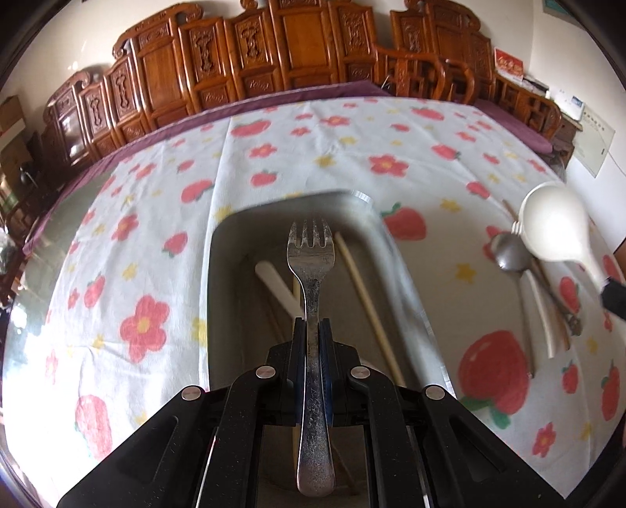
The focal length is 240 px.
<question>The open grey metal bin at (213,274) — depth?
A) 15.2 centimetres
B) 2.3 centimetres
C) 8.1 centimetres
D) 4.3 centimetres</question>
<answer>A</answer>
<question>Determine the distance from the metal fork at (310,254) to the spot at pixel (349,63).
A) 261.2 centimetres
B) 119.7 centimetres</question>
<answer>B</answer>
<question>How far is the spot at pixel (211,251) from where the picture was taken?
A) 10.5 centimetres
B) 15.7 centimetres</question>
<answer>B</answer>
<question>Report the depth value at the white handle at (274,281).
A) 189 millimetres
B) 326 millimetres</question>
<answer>A</answer>
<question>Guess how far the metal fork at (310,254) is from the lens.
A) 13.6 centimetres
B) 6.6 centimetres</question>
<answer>A</answer>
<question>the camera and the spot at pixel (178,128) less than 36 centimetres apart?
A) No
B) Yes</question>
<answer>A</answer>
